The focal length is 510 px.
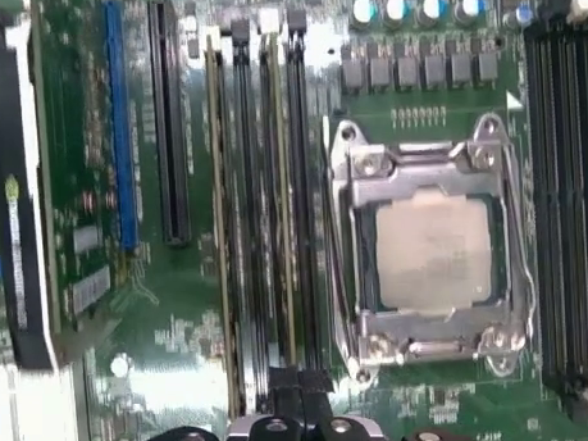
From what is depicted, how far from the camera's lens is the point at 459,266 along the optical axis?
0.196 meters

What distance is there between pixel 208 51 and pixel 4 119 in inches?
2.90

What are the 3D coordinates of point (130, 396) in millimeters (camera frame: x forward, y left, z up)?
(196, 63, -68)

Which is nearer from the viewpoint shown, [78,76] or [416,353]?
[78,76]

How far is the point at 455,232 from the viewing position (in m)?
0.195

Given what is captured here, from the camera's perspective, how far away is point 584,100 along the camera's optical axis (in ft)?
0.655

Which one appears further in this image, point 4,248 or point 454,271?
point 454,271

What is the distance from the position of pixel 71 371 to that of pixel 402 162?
145mm

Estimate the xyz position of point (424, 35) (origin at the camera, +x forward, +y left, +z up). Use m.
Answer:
(0.195, -0.050, 0.071)

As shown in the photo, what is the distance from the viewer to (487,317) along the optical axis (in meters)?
0.199

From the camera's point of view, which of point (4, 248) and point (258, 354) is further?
point (258, 354)

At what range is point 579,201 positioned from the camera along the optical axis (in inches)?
7.99

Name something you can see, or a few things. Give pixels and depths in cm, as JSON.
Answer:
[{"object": "CPU socket", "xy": [434, 253], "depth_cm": 19.5}]

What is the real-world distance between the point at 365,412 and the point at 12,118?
6.42 inches

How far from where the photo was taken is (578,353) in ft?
0.669

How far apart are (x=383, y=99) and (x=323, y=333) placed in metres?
0.093

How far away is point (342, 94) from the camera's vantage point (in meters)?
0.194

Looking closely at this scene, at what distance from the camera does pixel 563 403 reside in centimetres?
20.7
